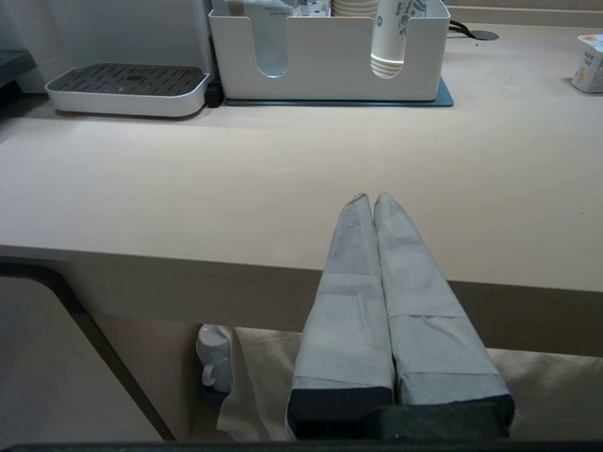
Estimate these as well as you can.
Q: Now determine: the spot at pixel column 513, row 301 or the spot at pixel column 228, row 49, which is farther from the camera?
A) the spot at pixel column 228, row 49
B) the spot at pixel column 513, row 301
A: A) the spot at pixel column 228, row 49
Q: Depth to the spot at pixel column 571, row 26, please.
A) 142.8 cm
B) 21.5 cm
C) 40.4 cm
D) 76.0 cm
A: D) 76.0 cm
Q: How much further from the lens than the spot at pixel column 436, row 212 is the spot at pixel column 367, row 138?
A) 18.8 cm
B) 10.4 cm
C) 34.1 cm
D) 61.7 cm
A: B) 10.4 cm
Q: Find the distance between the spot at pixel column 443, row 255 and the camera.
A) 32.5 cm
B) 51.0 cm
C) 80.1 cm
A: A) 32.5 cm
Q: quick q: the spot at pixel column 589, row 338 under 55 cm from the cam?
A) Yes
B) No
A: A) Yes
